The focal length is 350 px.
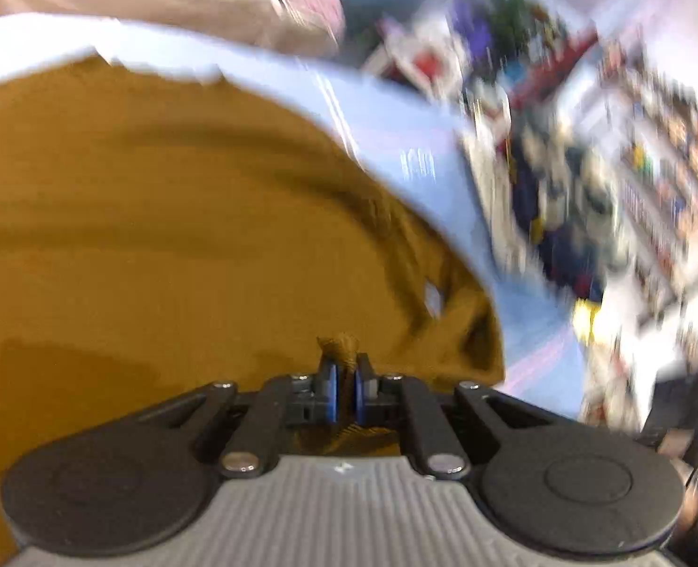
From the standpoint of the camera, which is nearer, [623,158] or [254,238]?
[254,238]

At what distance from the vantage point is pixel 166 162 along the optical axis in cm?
21.8

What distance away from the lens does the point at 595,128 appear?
1.941m

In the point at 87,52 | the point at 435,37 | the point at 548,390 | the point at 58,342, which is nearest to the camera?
the point at 58,342

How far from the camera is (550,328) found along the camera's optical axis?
41.0cm

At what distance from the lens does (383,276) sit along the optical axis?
0.944 ft

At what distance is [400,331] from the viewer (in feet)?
0.873

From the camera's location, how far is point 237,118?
281 mm

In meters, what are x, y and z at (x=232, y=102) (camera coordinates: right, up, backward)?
(-0.111, 0.173, -0.289)

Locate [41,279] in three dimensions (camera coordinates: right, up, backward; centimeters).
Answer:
(-16.0, 0.0, -13.0)

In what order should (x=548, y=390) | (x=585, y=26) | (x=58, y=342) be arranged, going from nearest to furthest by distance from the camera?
(x=58, y=342)
(x=548, y=390)
(x=585, y=26)

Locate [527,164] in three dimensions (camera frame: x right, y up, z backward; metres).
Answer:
(0.226, 0.148, -0.382)

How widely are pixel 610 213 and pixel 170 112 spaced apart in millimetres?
464

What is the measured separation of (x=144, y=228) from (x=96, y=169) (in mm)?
61

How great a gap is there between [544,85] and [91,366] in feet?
10.075

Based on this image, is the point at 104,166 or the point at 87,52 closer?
the point at 104,166

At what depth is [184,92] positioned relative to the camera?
267 millimetres

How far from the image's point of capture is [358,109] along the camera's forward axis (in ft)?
1.491

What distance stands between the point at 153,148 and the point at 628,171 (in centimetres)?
274.1

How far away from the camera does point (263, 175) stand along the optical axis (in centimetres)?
26.6

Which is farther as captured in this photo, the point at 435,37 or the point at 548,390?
the point at 435,37

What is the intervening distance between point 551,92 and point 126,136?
2.923m

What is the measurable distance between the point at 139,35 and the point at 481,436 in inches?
19.12
